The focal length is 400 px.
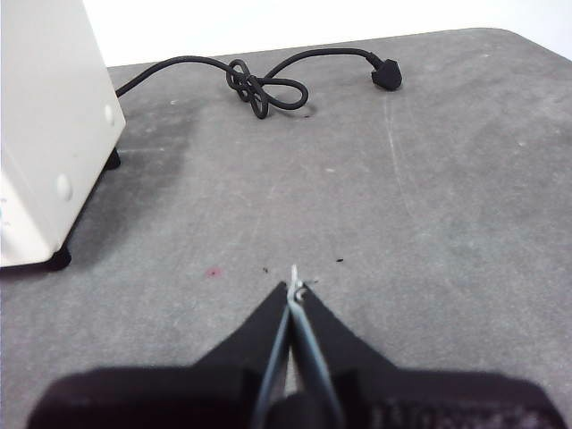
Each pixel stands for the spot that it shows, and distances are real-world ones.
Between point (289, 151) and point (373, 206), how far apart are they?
4.84 inches

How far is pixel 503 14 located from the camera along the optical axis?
70.1 centimetres

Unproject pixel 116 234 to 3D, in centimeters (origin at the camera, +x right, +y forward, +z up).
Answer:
(-14.2, 32.5, -1.7)

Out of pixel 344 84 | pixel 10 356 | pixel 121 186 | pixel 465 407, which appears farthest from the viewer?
pixel 344 84

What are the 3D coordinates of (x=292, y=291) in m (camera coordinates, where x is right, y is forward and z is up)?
(0.000, 0.118, -0.023)

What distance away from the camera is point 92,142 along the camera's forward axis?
33.6 cm

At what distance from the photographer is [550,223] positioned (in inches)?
11.62

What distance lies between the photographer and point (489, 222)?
11.91 inches

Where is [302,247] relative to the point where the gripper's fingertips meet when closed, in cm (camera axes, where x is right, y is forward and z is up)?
(0.7, 16.4, 0.1)

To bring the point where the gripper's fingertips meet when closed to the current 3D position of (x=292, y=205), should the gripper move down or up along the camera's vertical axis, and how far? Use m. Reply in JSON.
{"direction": "up", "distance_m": 0.033}

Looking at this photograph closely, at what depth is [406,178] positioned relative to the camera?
0.36 metres

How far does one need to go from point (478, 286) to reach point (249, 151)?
25.5 cm

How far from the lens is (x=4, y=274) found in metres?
0.30

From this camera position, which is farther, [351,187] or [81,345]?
[351,187]

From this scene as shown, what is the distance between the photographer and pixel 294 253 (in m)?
0.29

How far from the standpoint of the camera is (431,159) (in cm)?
37.7

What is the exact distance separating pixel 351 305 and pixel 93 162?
0.24m

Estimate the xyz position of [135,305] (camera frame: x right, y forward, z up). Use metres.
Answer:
(-0.104, 0.266, -0.060)

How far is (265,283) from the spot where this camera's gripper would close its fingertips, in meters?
0.14

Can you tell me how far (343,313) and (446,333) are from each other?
0.195 ft

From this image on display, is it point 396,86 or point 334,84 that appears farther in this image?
point 334,84

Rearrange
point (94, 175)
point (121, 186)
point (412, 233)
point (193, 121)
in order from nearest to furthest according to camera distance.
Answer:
point (412, 233)
point (94, 175)
point (121, 186)
point (193, 121)

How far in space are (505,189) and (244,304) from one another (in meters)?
0.23

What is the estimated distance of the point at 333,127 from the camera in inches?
17.59

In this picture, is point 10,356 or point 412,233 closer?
point 10,356

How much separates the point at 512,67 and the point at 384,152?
28.7 centimetres

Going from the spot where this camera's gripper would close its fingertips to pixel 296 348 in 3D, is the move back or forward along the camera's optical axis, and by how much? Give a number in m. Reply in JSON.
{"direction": "back", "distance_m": 0.023}
